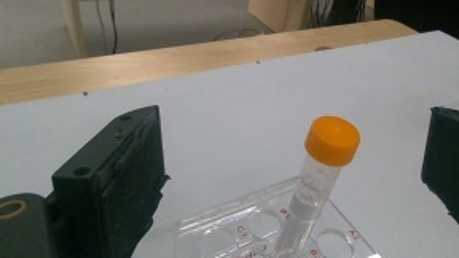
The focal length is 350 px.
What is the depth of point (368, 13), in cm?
161.2
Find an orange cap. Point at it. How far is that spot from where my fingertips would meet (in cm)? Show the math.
Where the fingertips would meet: pixel (288, 127), depth ≈ 11.2 cm
Orange cap: pixel (332, 140), depth ≈ 13.8 cm
Ahead = object depth − fingertip depth = 13.8 − 11.2 = 2.6 cm
Right of the fingertips ≈ 2.0 cm
Down from the fingertips ≈ 0.6 cm
Total distance = √(ahead² + right² + down²) = √(2.6² + 2.0² + 0.6²) = 3.3 cm
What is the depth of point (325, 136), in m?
0.139
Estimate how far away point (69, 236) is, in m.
0.067
